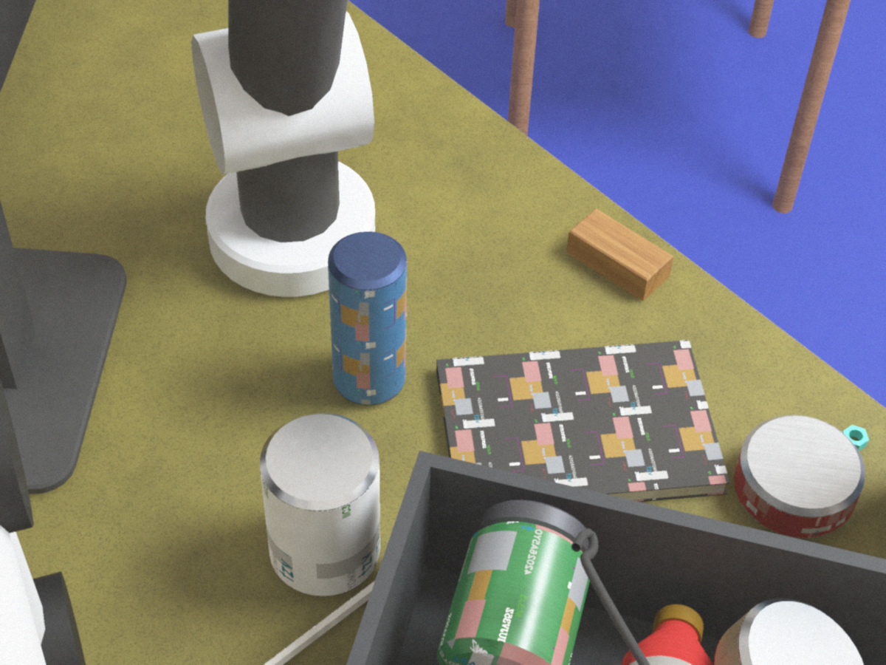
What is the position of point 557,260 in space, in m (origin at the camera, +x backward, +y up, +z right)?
(-1.226, 0.057, 0.090)

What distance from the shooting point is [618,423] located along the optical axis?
1.107 m

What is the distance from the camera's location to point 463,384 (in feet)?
3.695

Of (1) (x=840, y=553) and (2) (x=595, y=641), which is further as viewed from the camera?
(2) (x=595, y=641)

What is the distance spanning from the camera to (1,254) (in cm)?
106.1

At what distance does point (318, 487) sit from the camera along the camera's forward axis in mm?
951

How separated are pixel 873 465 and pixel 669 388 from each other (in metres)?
0.154

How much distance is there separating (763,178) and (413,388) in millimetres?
1213

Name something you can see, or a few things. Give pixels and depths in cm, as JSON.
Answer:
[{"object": "jar", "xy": [517, 590], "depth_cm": 86.7}]

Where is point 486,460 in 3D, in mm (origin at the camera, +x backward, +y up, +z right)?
(-1084, -89, 31)

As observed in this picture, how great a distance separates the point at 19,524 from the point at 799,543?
1.546ft

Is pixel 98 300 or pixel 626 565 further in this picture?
pixel 98 300

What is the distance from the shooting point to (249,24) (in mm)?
982

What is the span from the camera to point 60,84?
1344 millimetres

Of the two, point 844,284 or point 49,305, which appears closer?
point 49,305

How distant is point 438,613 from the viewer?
1018mm

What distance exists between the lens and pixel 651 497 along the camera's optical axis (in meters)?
1.082

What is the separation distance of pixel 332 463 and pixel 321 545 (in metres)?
0.055
